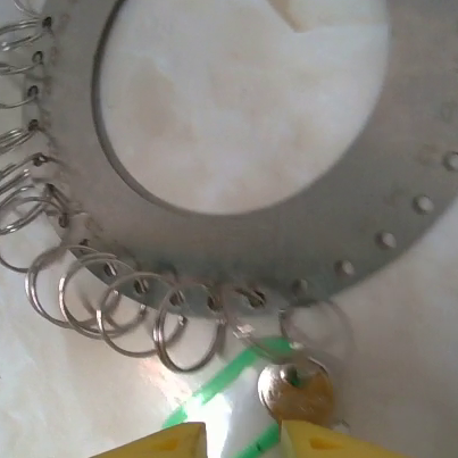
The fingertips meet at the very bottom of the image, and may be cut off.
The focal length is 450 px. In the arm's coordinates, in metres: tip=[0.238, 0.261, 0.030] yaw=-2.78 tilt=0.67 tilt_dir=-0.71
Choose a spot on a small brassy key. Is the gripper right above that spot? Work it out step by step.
Small brassy key: pixel (297, 391)
Spot straight below the gripper: (272, 424)
Offset right in the picture: about 0.006 m
Offset up in the picture: about 0.008 m
Picture right, in the arm's axes = (cos(yaw), sin(yaw)) = (cos(-2.78), sin(-2.78)) = (-0.935, -0.354)
Picture up, in the arm's axes = (-sin(yaw), cos(yaw)) = (0.354, -0.935)
Move = offset right * picture right + offset up * picture up = 0.006 * (-0.935, -0.354) + 0.008 * (0.354, -0.935) = (-0.003, -0.010) m
Goal = tip + move = (0.238, 0.261) + (-0.003, -0.010) = (0.235, 0.251) m
Distance to move = sqrt((-0.003)^2 + (-0.010)^2) = 0.010 m
Lined up (within 0.02 m)? 0.010 < 0.02, so yes
